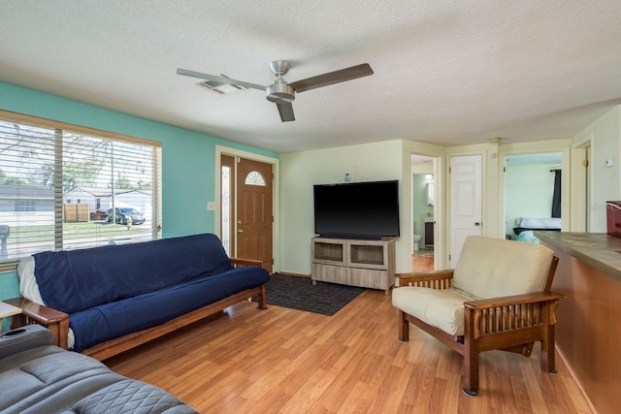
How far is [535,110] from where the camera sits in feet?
9.59

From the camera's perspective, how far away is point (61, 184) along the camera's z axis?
2.56 m

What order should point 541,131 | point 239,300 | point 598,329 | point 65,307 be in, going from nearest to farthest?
point 598,329, point 65,307, point 239,300, point 541,131

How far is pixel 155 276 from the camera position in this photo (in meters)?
2.82

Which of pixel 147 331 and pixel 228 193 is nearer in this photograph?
pixel 147 331

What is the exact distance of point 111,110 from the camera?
9.46 feet

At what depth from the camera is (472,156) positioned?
15.2ft

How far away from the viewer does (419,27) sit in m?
1.56

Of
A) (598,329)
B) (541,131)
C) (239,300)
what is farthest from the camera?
(541,131)

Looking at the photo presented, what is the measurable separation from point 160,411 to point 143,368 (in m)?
1.36

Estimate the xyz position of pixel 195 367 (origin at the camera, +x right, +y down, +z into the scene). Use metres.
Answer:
(-0.89, 1.24, 2.19)

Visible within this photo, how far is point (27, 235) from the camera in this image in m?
2.37

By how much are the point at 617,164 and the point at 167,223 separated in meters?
4.78

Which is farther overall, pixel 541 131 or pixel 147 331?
pixel 541 131

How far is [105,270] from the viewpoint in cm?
252

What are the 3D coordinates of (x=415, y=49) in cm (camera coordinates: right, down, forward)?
(66, -98, 178)

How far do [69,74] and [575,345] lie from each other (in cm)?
413

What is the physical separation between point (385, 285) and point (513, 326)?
2037 millimetres

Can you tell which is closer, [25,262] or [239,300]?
[25,262]

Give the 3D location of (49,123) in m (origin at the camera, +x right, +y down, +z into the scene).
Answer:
(-2.26, -0.72, 2.46)

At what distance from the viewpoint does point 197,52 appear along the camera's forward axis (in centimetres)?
180

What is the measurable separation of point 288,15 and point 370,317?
2.91 meters

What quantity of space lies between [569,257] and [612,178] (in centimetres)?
140
